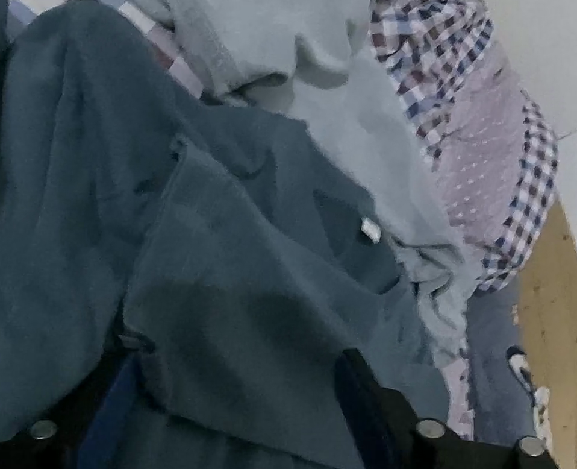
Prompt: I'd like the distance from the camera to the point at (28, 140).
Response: 9.5 centimetres

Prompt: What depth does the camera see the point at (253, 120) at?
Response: 20.3 centimetres

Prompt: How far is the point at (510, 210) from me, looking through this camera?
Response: 68.8 centimetres

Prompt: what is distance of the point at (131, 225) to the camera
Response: 12.3 centimetres

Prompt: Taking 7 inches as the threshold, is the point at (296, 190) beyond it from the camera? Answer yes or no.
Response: yes

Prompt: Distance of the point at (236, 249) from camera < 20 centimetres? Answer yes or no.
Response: yes

